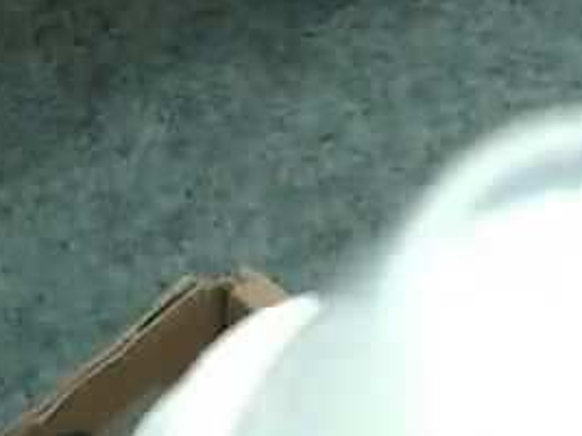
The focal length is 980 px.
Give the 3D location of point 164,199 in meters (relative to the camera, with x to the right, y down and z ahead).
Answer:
(-0.027, -0.004, 0.207)

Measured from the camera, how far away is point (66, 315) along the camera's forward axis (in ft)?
0.634

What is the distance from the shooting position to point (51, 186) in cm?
20.8

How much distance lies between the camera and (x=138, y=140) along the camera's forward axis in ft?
0.703

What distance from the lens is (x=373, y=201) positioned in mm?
206

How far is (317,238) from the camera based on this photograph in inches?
7.93

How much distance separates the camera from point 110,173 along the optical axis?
8.26 inches

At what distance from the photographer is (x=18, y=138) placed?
215mm

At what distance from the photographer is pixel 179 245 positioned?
0.201 meters

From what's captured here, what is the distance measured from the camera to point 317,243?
201 millimetres

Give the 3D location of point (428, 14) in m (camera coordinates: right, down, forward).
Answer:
(0.031, -0.046, 0.230)

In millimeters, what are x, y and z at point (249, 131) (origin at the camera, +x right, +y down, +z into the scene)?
(-9, -19, 215)
